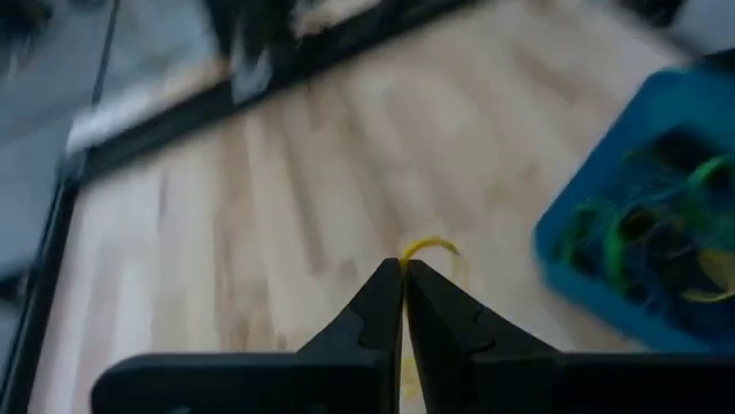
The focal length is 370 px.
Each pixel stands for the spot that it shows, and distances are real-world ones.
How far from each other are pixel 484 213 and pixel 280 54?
1.087 feet

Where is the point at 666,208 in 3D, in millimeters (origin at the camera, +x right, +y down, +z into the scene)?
(211, -1, 262)

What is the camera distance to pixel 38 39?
336.2 cm

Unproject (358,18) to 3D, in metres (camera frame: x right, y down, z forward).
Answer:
(-0.016, -0.257, 0.497)

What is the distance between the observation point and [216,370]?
34mm

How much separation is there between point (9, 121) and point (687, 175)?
3.82 meters

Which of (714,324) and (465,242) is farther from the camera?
(465,242)

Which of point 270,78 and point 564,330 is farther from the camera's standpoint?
point 270,78

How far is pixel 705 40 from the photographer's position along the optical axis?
0.35 m

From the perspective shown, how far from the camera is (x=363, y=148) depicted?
411 millimetres

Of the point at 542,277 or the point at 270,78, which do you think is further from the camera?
the point at 270,78

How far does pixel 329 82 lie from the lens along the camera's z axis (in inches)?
19.22

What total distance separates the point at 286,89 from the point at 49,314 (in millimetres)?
392

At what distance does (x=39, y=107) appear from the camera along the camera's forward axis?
2.67 metres

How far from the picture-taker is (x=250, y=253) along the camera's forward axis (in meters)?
0.39

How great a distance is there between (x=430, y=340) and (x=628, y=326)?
0.727 ft

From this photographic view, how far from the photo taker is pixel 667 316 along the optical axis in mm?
233
